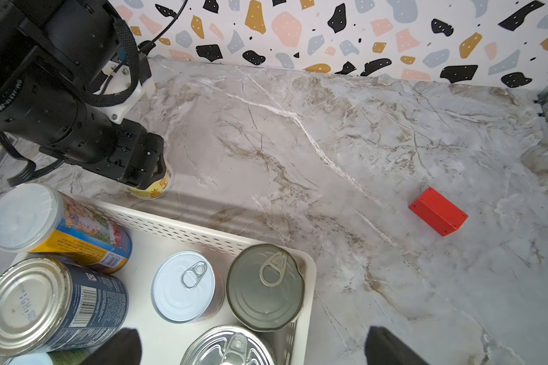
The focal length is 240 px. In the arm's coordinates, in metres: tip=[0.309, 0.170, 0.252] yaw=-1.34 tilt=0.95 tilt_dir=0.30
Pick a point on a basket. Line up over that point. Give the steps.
Basket: pixel (198, 231)
Spot straight below the gripper: (269, 339)
Error right in the picture ~ -0.083 m
Error up in the picture ~ 0.103 m
Picture right, in the arm's axes = (cos(yaw), sin(yaw)) = (cos(-1.34), sin(-1.34)) = (0.229, -0.973)
Picture up, in the arm's axes = (-sin(yaw), cos(yaw)) = (0.973, 0.229)
Move = error right * picture right + error up * picture up = -0.083 * (0.229, -0.973) + 0.103 * (0.973, 0.229) = (0.081, 0.104) m
Goal = tip + move = (0.309, 0.170) + (0.081, 0.104) = (0.390, 0.274) m
Distance to move = sqrt(0.081**2 + 0.104**2) = 0.132 m
Lined up already (within 0.02 m)? 0.132 >= 0.02, so no
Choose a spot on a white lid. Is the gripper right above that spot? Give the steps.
White lid: pixel (23, 217)
Spot straight below the gripper: (269, 339)
Error right in the picture ~ -0.231 m
Error up in the picture ~ 0.093 m
Picture right, in the arm's axes = (cos(yaw), sin(yaw)) = (cos(-1.34), sin(-1.34)) = (0.229, -0.973)
Picture up, in the arm's axes = (-sin(yaw), cos(yaw)) = (0.973, 0.229)
Move = error right * picture right + error up * picture up = -0.231 * (0.229, -0.973) + 0.093 * (0.973, 0.229) = (0.038, 0.246) m
Goal = tip + move = (0.309, 0.170) + (0.038, 0.246) = (0.347, 0.416) m
Distance to move = sqrt(0.038**2 + 0.246**2) = 0.249 m
Lined up (within 0.02 m)? 0.249 >= 0.02, so no
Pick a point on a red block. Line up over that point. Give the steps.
Red block: pixel (439, 211)
Spot straight below the gripper: (269, 339)
Error right in the picture ~ 0.230 m
Error up in the picture ~ 0.145 m
Picture right, in the arm's axes = (cos(yaw), sin(yaw)) = (cos(-1.34), sin(-1.34)) = (0.229, -0.973)
Picture up, in the arm's axes = (-sin(yaw), cos(yaw)) = (0.973, 0.229)
Move = error right * picture right + error up * picture up = 0.230 * (0.229, -0.973) + 0.145 * (0.973, 0.229) = (0.194, -0.191) m
Goal = tip + move = (0.309, 0.170) + (0.194, -0.191) = (0.503, -0.021) m
Distance to move = sqrt(0.194**2 + (-0.191)**2) = 0.272 m
Lined up already (within 0.02 m)? 0.272 >= 0.02, so no
